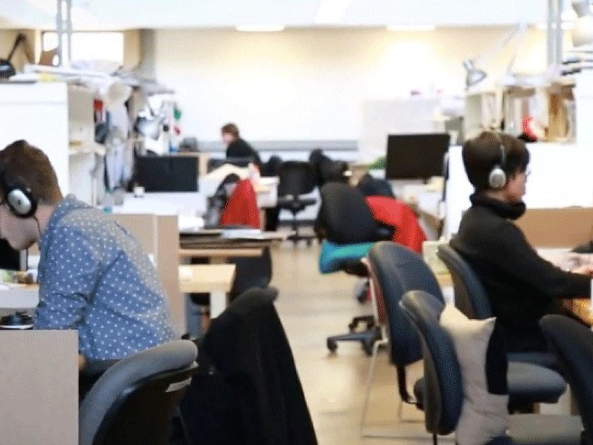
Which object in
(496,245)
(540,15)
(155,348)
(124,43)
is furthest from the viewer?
(124,43)

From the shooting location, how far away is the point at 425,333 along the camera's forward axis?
362cm

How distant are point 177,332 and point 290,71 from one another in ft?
39.9

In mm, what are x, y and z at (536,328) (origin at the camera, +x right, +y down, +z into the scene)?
(785, 347, 4648)

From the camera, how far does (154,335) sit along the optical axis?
3391 mm

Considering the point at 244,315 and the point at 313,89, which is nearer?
the point at 244,315

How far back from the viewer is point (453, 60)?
1671 cm

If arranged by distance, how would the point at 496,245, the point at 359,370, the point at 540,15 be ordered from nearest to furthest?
the point at 496,245 → the point at 359,370 → the point at 540,15

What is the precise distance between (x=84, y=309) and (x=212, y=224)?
4892mm

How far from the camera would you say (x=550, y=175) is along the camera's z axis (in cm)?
603

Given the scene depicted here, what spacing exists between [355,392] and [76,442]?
455 cm

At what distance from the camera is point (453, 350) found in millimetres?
3580

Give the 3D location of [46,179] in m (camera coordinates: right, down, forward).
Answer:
(-0.62, -0.11, 3.49)

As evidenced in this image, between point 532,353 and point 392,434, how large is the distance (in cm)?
131

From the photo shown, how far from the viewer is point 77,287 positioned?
325cm

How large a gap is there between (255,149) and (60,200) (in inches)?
496

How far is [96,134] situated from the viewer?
7.38 m

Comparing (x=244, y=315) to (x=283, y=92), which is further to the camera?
(x=283, y=92)

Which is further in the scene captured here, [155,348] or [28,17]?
[28,17]

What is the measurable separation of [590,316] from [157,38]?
13.1 metres

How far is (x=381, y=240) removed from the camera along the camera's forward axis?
8.42 m

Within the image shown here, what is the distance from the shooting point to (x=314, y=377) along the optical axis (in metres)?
7.18

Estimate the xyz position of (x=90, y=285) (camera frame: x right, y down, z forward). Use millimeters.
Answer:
(-476, 146, 3275)
